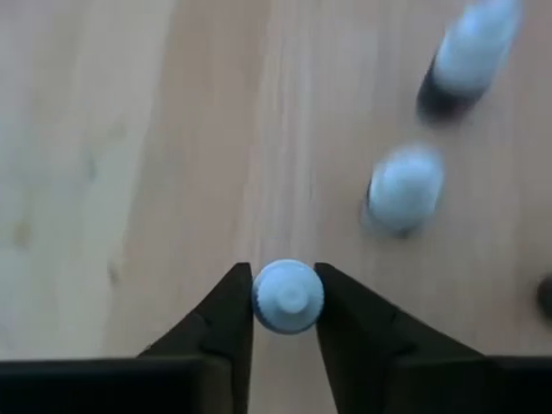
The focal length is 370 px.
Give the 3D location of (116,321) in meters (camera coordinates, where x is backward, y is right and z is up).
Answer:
(-0.141, -0.063, -0.045)

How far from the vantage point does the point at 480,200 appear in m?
0.134

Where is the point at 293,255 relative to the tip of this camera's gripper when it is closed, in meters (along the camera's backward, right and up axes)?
(-0.028, 0.005, 0.002)

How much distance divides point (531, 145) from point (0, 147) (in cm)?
22.7

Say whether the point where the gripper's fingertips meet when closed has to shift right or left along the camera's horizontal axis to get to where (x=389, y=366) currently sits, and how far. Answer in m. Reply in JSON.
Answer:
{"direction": "right", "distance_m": 0.017}

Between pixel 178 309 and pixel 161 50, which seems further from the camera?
pixel 161 50

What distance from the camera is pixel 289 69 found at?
15.8 cm

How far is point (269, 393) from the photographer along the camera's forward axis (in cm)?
12.7

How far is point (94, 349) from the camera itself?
0.458 feet

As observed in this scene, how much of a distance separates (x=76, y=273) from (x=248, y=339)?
0.104 metres

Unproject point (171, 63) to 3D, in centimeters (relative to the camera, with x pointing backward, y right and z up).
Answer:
(-16.8, -4.8, 6.6)

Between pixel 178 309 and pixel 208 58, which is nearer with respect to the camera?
pixel 178 309

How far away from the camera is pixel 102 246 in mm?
150

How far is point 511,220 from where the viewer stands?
131 mm

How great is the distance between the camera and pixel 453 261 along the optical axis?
13.0 centimetres

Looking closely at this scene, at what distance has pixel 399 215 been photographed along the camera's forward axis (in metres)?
0.107

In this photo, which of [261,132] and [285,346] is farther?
[261,132]

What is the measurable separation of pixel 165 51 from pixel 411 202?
0.435 feet

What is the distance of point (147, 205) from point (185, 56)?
7.1cm

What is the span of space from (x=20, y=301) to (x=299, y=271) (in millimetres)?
133

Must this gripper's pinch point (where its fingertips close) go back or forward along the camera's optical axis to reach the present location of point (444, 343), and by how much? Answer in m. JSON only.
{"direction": "back", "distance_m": 0.046}

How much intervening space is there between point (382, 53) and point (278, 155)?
59mm

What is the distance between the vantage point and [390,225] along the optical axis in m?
0.114

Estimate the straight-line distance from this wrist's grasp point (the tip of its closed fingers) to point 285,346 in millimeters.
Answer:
35

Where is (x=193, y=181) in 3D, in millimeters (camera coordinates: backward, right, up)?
(-152, -34, 11)
